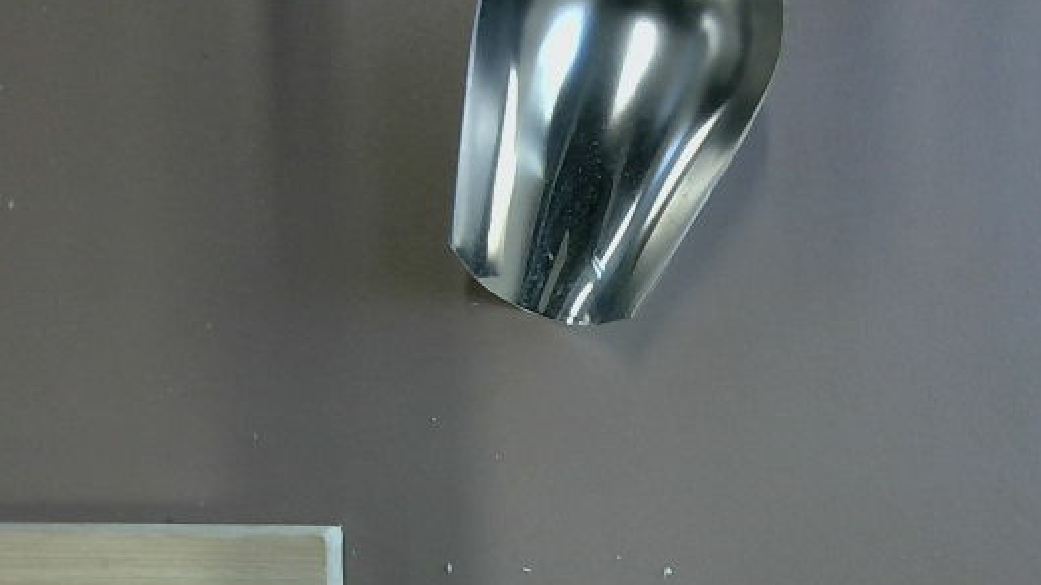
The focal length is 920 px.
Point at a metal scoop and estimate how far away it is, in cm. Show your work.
Position in the image: (631, 22)
Edges: (467, 95), (745, 126)
Span in pixels = √((745 - 467)² + (126 - 95)²) = 280 px
Actual span ≈ 9.1 cm
Depth = focal length × actual span / span in pixels = 920 × 9.1 / 280 = 29.9 cm
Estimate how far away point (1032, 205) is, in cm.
33.0
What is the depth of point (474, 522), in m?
0.342
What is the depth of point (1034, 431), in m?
0.334
